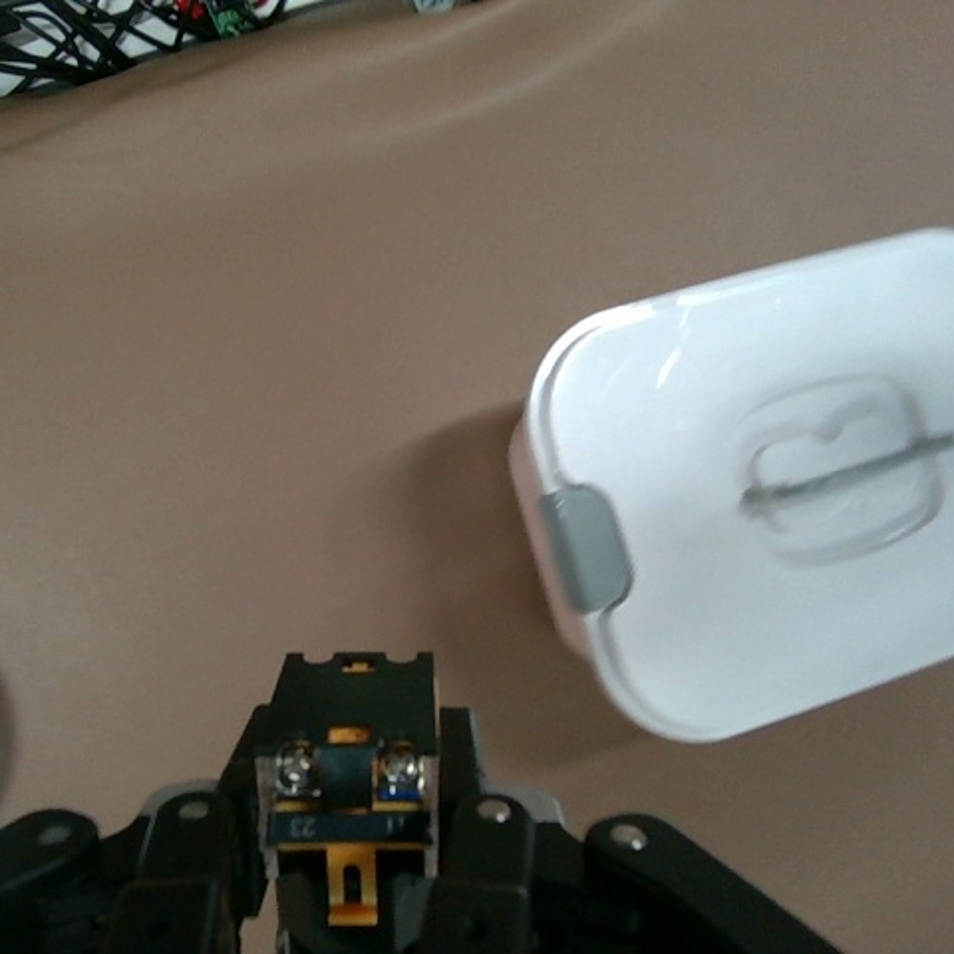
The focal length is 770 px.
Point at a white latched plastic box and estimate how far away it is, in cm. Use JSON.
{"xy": [776, 466], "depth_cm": 42.0}
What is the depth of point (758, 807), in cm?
56.2
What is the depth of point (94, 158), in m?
0.535
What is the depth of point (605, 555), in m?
0.399
